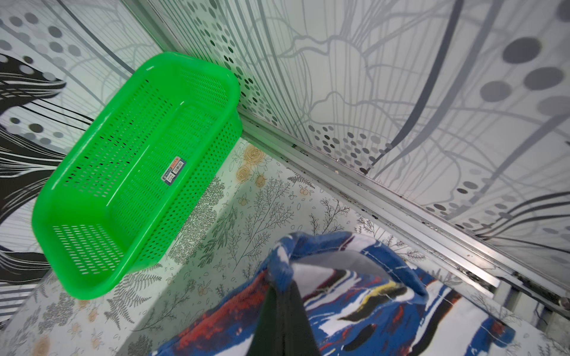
> How far away from the viewer does the green plastic basket at (x=115, y=203) sit (metres)? Reply in plain English.
I'd estimate 0.424 m.
> Let's figure out how wide the green plastic basket at (x=115, y=203) is. Answer in metres. Reply in plain English.
0.250 m wide.
> How far apart, point to point, are the fabric at (x=408, y=325) and the green plastic basket at (x=115, y=203) (metres)? Reply in plain English.
About 0.548 m.
